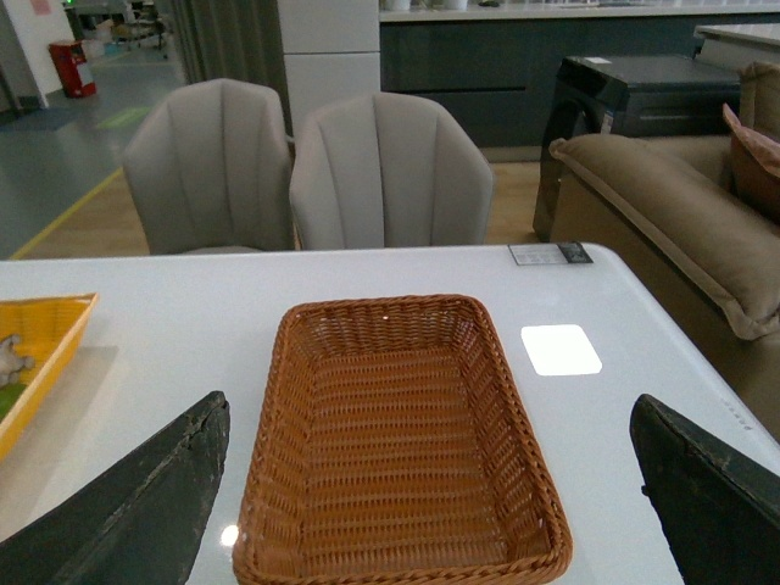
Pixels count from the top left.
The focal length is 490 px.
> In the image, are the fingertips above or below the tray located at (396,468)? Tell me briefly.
In the image, the fingertips are above the tray located at (396,468).
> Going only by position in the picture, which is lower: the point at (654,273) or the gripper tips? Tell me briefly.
In the picture, the gripper tips appear lower than the point at (654,273).
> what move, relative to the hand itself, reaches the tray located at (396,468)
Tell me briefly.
0.002 meters to the left, 0.306 meters down and 0.246 meters forward from the fingertips.
